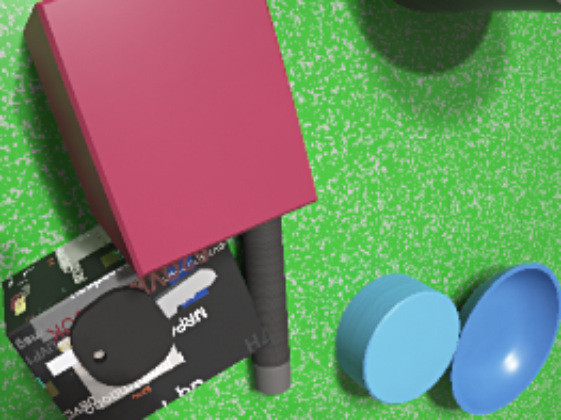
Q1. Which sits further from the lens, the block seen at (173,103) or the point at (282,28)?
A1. point at (282,28)

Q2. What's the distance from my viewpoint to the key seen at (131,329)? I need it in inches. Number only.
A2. 5.9

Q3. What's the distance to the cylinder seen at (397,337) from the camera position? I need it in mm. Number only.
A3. 234

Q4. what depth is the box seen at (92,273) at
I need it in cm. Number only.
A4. 15.2

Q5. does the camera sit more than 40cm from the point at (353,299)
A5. no

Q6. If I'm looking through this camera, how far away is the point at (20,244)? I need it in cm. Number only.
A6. 17.7

